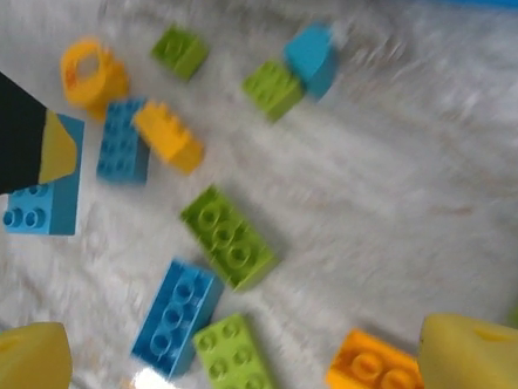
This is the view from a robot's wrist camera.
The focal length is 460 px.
Is the blue brick located at 176,314 more than 8 cm wide, edge to edge?

no

Check the length of the blue brick located at 176,314.

roughly 6.7 cm

Which is nearer to us in this shot, the blue brick located at 176,314 or the orange brick located at 375,382?

the orange brick

Please give distance of the blue brick located at 176,314 from the orange brick located at 375,382.

roughly 12.1 cm

